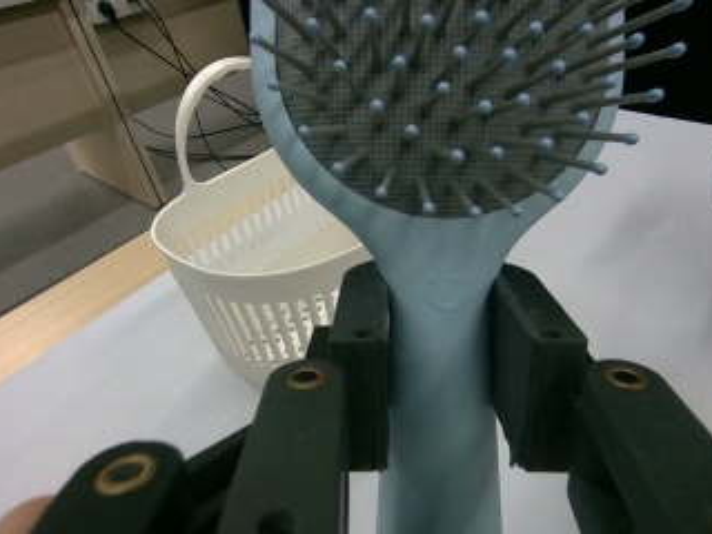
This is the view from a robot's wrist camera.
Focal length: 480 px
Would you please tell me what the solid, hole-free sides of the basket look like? The basket's sides actually aren't solid, as they have rows of slots in them.
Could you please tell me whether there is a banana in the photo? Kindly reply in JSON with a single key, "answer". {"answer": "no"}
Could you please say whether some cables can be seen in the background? Yes, some dark cables can be seen in the background.
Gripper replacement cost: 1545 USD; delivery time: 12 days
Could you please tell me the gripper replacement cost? 1545 USD
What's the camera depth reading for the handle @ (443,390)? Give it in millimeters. 90 mm
